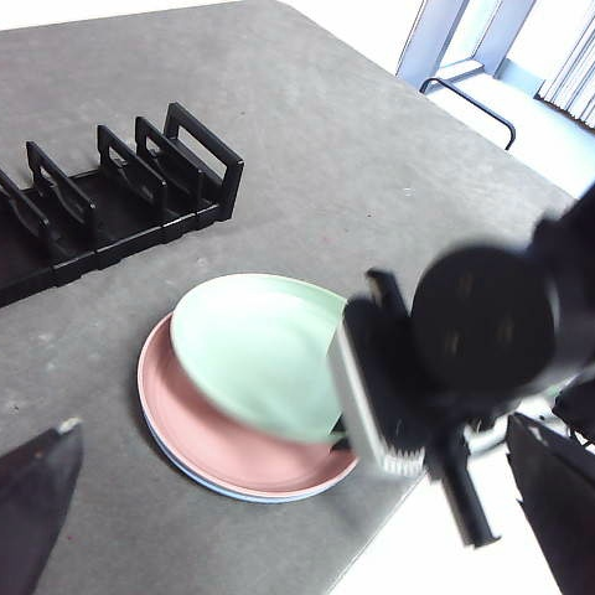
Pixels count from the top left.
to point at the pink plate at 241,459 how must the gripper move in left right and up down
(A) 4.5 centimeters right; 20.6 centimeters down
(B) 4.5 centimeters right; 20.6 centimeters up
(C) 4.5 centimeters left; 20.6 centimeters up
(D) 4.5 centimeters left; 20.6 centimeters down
(D) 4.5 centimeters left; 20.6 centimeters down

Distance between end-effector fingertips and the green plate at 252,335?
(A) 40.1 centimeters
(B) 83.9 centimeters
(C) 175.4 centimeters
(A) 40.1 centimeters

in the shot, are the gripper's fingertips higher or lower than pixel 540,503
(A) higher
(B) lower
(A) higher

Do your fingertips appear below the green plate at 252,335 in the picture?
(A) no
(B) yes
(B) yes

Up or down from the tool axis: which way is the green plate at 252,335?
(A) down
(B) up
(A) down

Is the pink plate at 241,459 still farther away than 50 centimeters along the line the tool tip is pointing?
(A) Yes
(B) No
(B) No

